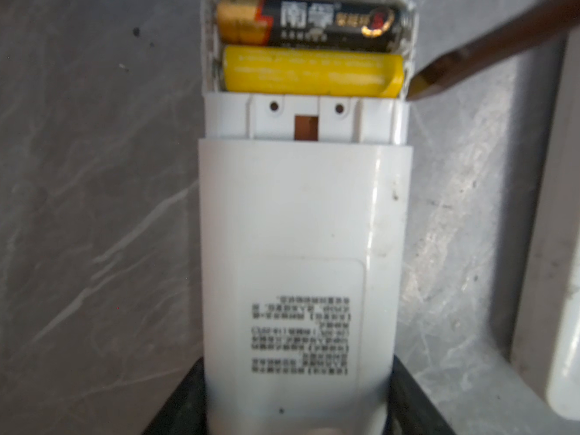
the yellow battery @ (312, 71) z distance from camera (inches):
2.7
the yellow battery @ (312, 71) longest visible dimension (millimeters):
42
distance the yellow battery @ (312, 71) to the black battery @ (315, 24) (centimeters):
1.0
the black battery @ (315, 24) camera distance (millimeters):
67
